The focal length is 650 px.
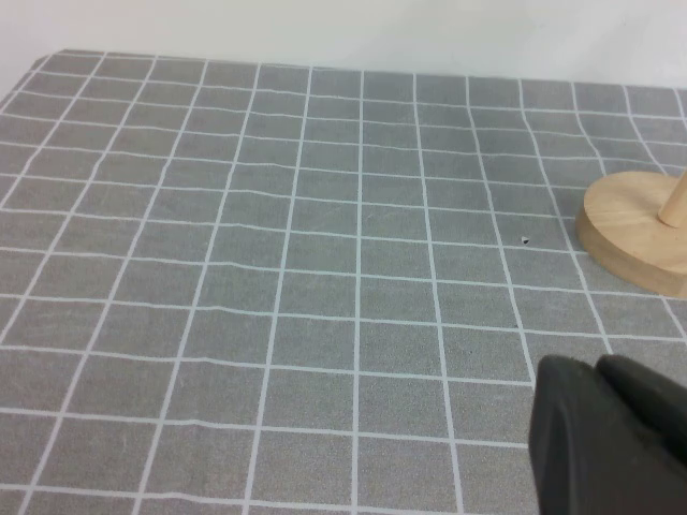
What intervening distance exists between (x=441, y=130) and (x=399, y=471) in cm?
33.5

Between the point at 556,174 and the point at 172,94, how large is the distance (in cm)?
33.5

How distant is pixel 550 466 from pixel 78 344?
1.002 ft

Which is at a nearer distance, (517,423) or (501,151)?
(517,423)

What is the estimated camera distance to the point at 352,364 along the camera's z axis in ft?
1.16

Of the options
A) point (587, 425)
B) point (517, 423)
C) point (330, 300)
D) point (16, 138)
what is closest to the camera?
point (587, 425)

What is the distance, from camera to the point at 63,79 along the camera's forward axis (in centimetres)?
59.2

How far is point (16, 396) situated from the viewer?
0.33 metres

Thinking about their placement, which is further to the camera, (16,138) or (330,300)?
(16,138)

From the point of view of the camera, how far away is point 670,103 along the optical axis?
0.61m

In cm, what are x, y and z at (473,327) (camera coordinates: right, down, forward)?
(8.0, 3.6, 38.0)

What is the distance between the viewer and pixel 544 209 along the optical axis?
0.47 m

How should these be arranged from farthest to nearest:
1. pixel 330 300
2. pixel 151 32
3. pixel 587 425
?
1. pixel 151 32
2. pixel 330 300
3. pixel 587 425

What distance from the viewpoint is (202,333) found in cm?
36.5

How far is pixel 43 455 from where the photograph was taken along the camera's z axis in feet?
0.99

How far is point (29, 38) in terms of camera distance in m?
0.63

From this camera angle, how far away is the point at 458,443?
0.32 m

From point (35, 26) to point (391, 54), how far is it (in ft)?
1.10

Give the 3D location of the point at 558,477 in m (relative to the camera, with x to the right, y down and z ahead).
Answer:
(0.033, 0.031, 0.097)

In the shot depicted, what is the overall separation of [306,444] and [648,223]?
0.28 meters

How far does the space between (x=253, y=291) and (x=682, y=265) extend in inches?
10.52

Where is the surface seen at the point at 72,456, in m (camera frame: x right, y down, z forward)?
(-0.122, 0.088, 0.303)

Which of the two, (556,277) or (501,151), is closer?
(556,277)
